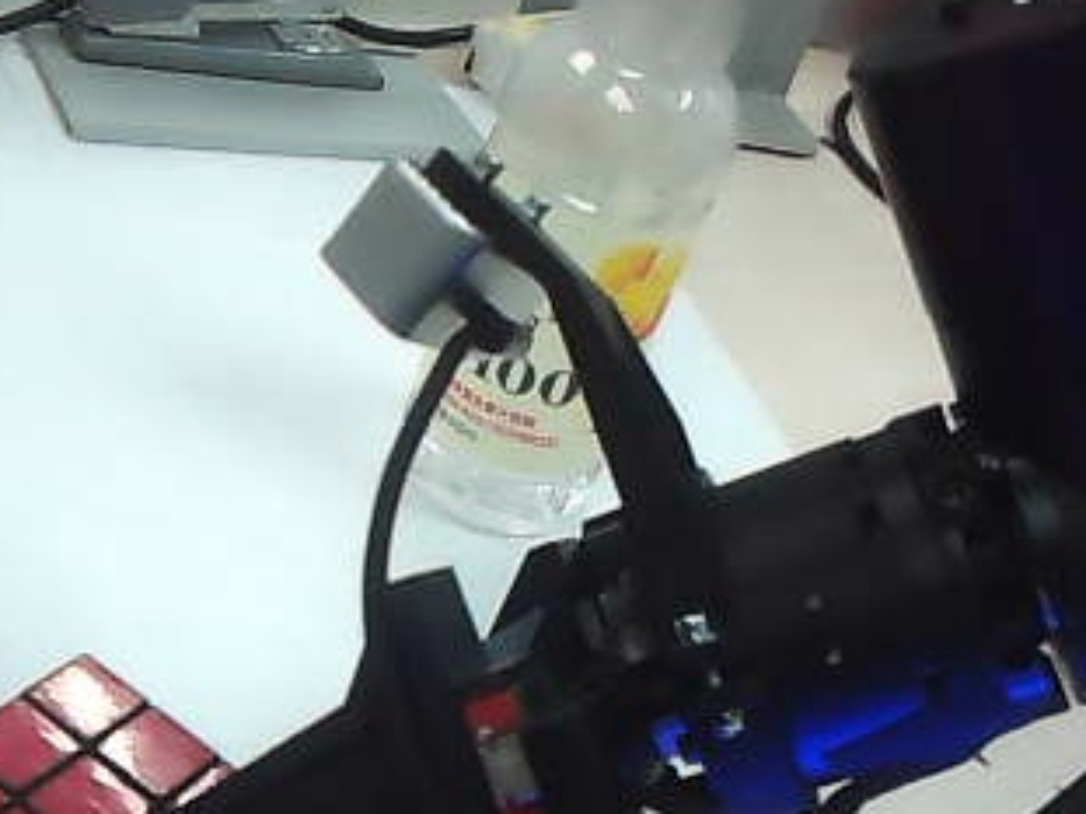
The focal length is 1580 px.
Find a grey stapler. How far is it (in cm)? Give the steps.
Location: (242, 8)
Opposite edges: (75, 5), (343, 5)
Span in the image = 343 - 75 = 268 px
Actual span ≈ 11.3 cm
Distance from the camera = focal length · actual span / span in the image = 1580 · 11.3 / 268 = 66.6 cm
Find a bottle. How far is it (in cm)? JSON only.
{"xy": [612, 113], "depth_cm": 40.3}
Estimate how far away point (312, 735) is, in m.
0.268
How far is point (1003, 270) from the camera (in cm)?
23.7
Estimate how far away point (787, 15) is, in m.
0.779
